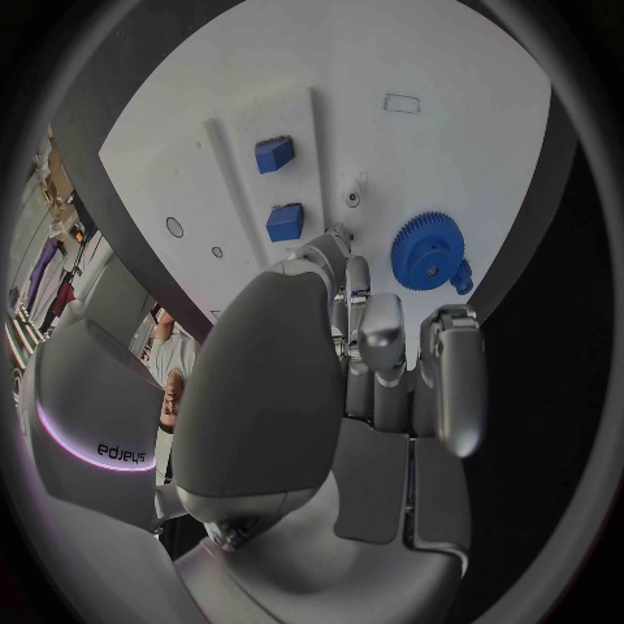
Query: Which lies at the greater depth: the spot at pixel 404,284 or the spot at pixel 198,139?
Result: The spot at pixel 404,284.
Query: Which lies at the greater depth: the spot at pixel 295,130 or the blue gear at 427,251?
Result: The blue gear at 427,251.
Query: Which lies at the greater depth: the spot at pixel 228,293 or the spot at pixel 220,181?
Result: The spot at pixel 228,293.
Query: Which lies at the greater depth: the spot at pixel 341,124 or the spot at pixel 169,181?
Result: The spot at pixel 169,181.
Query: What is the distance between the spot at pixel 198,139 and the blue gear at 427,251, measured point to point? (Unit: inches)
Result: 6.7 in.
